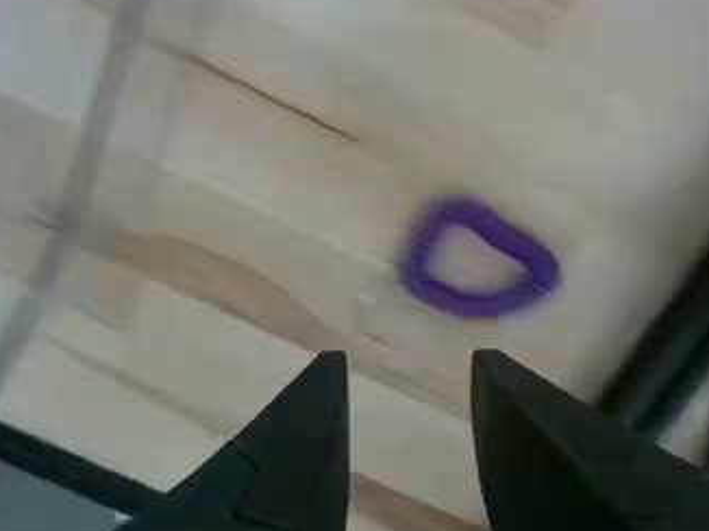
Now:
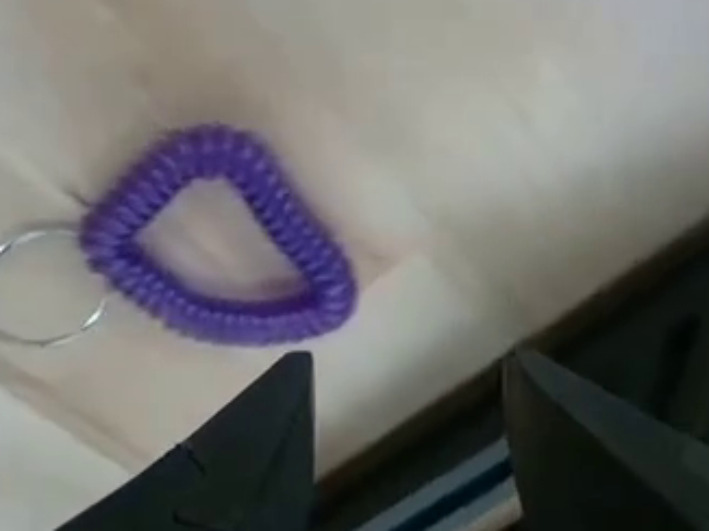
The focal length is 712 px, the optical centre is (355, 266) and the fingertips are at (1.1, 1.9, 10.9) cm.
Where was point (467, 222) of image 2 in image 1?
[615, 204]
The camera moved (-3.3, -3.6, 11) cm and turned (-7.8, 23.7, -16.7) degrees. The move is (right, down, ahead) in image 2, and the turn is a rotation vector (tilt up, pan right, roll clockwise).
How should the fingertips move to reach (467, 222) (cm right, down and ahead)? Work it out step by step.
In image 1: (615, 204)
Lens distortion: small
Without the rotation = (615, 204) rotated by (7.8, -23.7, 16.7) degrees = (335, 144)
Parallax in x = 335 - 467 = -132 px
Pixels from centre = 335 - 355 = -20 px
Depth = (focal length * move right - pixels from centre * move ahead) / parallax = (712 * (-3.3) - (-20) * 11) / (-132) = (-2349.6 - (-220)) / (-132) = -2129.6 / (-132) = 16.1 cm
Right of the camera = (x - centre x) * depth / focal length = (467 - 355) * 16.1 / 712 = 2.5 cm
Down from the camera = (y - centre y) * depth / focal length = (222 - 266) * 16.1 / 712 = -1.0 cm
From the fingertips = (right, down, depth) - fingertips = (2.5, -1.0, 16.1) - (1.1, 1.9, 10.9) = (1.4, -2.9, 5.2) cm
Between the fingers? no
